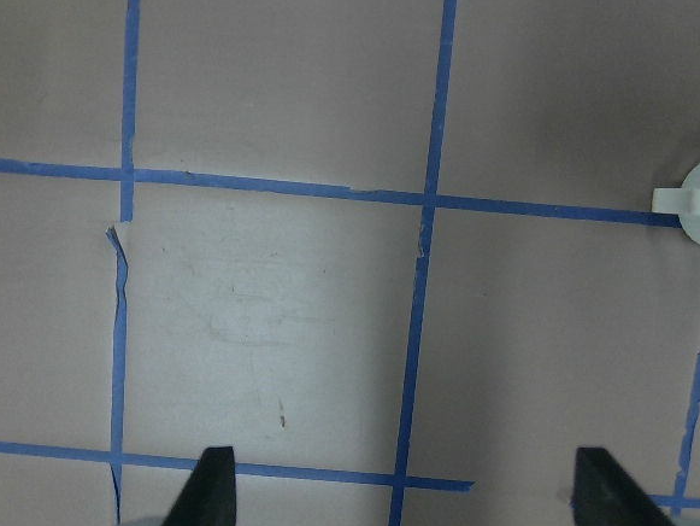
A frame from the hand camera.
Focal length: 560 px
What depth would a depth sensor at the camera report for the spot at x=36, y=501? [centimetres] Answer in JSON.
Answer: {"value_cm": 48.3}
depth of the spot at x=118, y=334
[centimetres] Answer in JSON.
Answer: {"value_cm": 46.3}
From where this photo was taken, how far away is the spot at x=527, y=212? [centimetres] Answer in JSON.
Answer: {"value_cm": 44.5}
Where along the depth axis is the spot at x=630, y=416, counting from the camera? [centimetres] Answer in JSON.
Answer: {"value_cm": 46.7}
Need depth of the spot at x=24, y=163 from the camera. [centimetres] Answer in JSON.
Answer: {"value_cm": 44.5}
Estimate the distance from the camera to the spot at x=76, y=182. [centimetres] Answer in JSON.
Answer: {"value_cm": 44.7}
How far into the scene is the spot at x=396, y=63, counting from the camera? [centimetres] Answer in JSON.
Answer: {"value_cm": 43.1}
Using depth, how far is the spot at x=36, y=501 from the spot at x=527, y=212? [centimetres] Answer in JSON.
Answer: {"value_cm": 48.0}
